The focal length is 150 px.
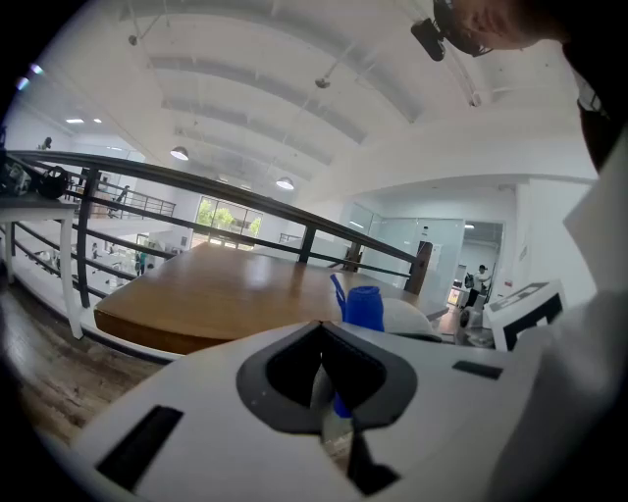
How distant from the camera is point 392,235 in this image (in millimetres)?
4274

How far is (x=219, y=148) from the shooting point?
13.712 ft

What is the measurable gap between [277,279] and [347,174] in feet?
12.505

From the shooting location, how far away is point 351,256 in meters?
2.877

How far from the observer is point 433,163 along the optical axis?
1.636 meters

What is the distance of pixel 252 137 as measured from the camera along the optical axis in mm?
3708

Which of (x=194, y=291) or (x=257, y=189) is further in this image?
(x=257, y=189)

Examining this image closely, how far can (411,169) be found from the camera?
1956 millimetres

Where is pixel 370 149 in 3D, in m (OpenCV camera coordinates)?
(1.202, -2.323, 2.913)

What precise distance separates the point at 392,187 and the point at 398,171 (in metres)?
0.305

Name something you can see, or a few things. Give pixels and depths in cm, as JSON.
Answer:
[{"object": "cloth", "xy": [363, 307], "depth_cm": 13.3}]

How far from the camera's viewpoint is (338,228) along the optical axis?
95.1cm

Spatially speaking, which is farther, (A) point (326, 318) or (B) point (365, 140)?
(B) point (365, 140)

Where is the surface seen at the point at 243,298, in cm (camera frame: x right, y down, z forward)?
(-12.2, 7.9, 22.5)

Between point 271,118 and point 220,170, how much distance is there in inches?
136.33

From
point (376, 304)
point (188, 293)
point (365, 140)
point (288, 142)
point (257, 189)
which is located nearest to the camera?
point (376, 304)

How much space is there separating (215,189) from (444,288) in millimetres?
4166

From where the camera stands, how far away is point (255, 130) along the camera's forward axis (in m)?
3.314
